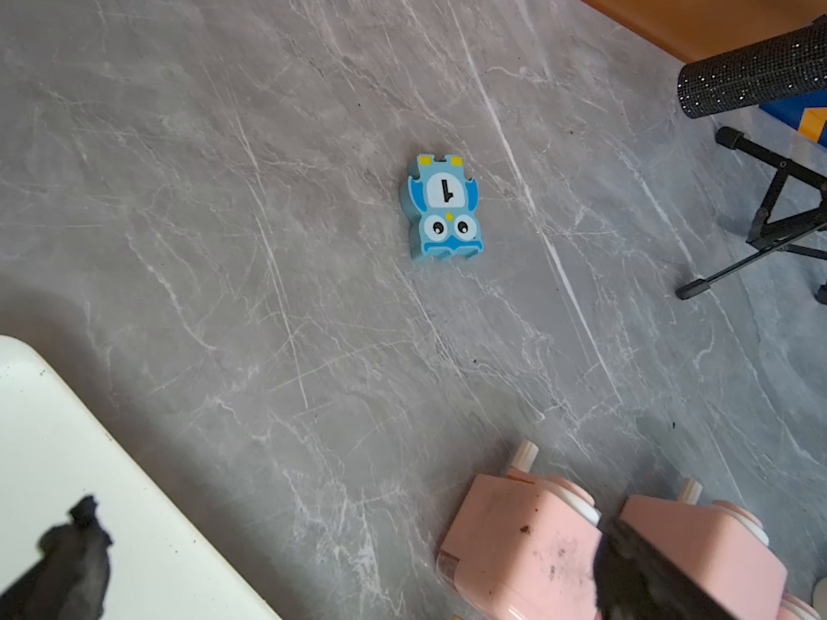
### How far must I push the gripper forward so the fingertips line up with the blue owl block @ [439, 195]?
~272 millimeters

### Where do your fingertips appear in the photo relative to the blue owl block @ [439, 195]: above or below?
below

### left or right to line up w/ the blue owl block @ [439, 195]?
right

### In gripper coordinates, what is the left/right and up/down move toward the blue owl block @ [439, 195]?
right 57 millimeters, down 30 millimeters

